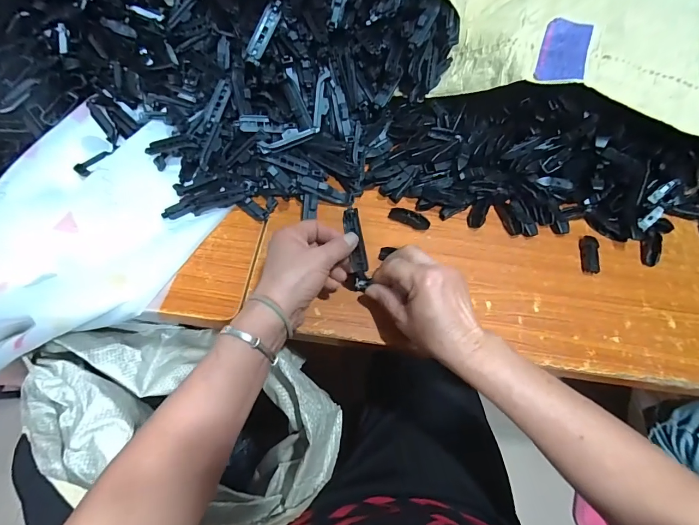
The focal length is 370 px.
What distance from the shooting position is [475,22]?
0.493m

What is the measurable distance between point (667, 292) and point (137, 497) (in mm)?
575

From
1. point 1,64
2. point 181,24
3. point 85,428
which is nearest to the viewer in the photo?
point 85,428

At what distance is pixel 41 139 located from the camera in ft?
1.463

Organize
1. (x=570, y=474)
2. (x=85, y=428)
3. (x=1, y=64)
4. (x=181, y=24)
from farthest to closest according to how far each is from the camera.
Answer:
1. (x=181, y=24)
2. (x=1, y=64)
3. (x=85, y=428)
4. (x=570, y=474)

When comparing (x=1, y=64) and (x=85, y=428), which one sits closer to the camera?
(x=85, y=428)

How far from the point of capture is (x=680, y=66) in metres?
0.410

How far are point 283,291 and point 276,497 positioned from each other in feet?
0.879

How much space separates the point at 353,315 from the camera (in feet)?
1.358

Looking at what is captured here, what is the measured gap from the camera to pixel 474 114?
1.654 ft

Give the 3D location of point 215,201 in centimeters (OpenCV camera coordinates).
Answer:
(-16.6, -7.6, 45.2)

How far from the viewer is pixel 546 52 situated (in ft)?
1.436

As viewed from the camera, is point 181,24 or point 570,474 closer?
point 570,474

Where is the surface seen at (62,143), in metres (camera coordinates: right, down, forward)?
(-0.356, -0.148, 0.454)

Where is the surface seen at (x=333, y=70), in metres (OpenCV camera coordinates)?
(-0.020, -0.246, 0.471)

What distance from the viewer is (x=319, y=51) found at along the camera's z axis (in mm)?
463

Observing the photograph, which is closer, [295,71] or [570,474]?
[570,474]

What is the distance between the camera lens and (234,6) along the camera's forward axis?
520 mm

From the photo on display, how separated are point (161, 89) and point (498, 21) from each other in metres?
0.470

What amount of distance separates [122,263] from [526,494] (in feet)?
2.174

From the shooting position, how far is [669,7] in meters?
0.441

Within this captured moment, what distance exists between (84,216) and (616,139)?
2.138ft

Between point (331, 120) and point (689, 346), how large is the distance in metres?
0.496
